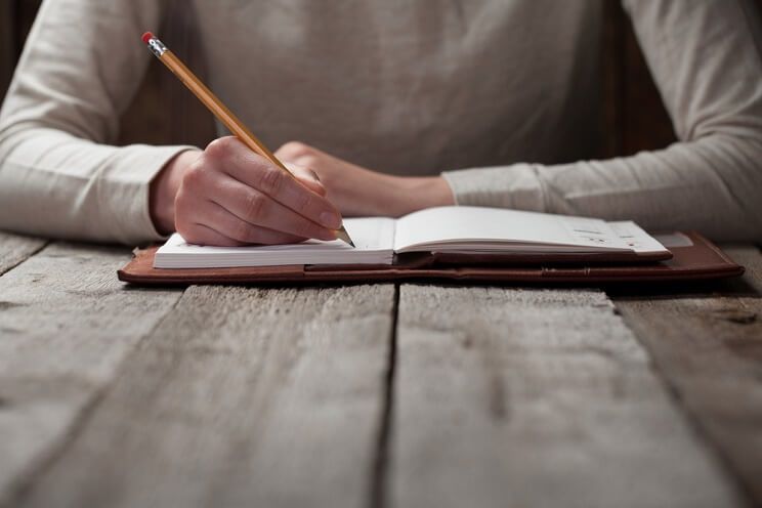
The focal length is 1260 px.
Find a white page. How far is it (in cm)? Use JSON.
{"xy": [303, 252], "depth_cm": 73.0}
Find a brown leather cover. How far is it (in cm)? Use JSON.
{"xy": [451, 268], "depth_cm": 72.5}
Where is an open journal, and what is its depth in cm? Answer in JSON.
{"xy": [432, 239], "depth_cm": 72.5}
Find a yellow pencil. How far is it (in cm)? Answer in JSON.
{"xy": [218, 108], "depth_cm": 76.6}
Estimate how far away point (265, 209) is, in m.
0.73
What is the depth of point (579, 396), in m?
0.56
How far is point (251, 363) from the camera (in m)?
0.59
